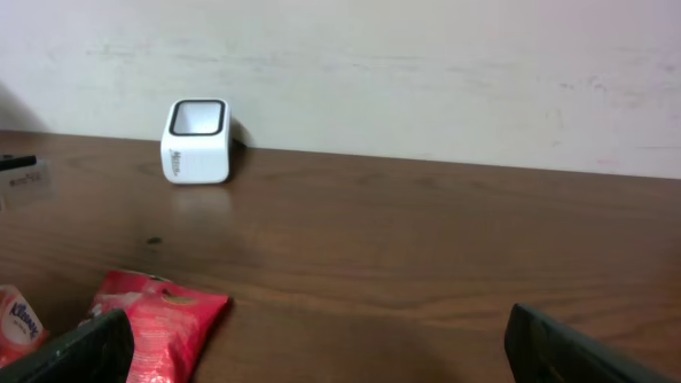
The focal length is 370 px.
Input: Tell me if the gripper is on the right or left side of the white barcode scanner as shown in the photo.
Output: right
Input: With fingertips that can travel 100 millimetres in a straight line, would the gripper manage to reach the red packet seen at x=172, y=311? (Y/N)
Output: N
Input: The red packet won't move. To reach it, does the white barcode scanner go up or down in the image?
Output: down
